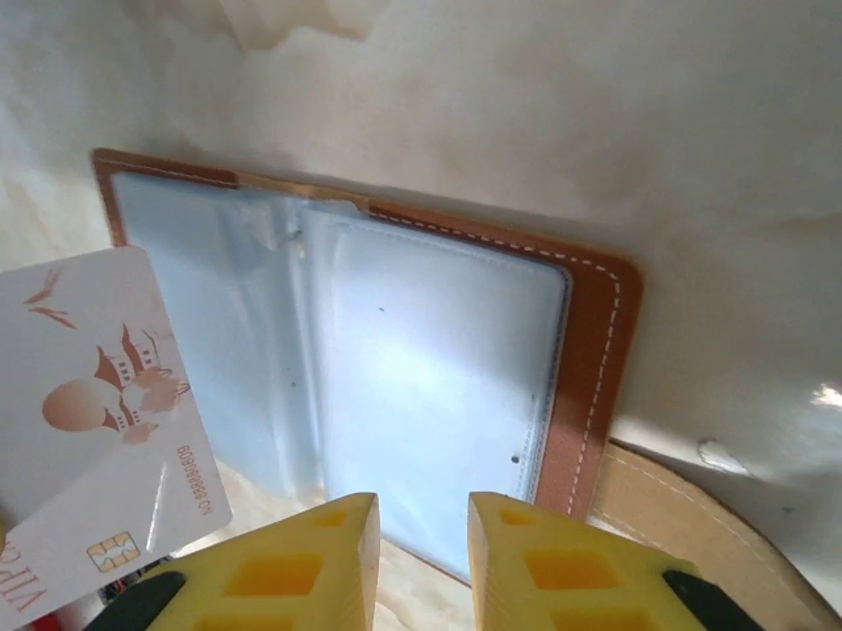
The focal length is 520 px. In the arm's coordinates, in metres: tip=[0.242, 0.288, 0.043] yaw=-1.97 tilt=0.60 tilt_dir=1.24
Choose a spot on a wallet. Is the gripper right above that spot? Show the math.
Wallet: at (422, 358)
Where the gripper would land: (491, 436)
Offset right in the image ≈ -0.017 m
Offset up in the image ≈ 0.015 m
Image right, in the arm's axes = (cos(yaw), sin(yaw)) = (cos(-1.97), sin(-1.97)) = (-0.389, -0.921)
Image up, in the arm's axes = (-sin(yaw), cos(yaw)) = (0.921, -0.389)
Move = offset right × image right + offset up × image up = -0.017 × (-0.389, -0.921) + 0.015 × (0.921, -0.389) = (0.020, 0.010) m
New position = tip + move = (0.242, 0.288) + (0.020, 0.010) = (0.262, 0.298) m
Distance to move = √(0.020² + 0.010²) = 0.022 m
Lined up (within 0.02 m)? 0.022 ≥ 0.02, so no
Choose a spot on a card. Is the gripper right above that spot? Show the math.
Card: at (112, 485)
Where the gripper would land: (491, 436)
Offset right in the image ≈ -0.068 m
Offset up in the image ≈ -0.012 m
Image right, in the arm's axes = (cos(yaw), sin(yaw)) = (cos(-1.97), sin(-1.97)) = (-0.389, -0.921)
Image up, in the arm's axes = (-sin(yaw), cos(yaw)) = (0.921, -0.389)
Move = offset right × image right + offset up × image up = -0.068 × (-0.389, -0.921) + (-0.012) × (0.921, -0.389) = (0.015, 0.067) m
New position = tip + move = (0.242, 0.288) + (0.015, 0.067) = (0.257, 0.355) m
Distance to move = √(0.015² + 0.067²) = 0.069 m
Lined up (within 0.02 m)? 0.069 ≥ 0.02, so no
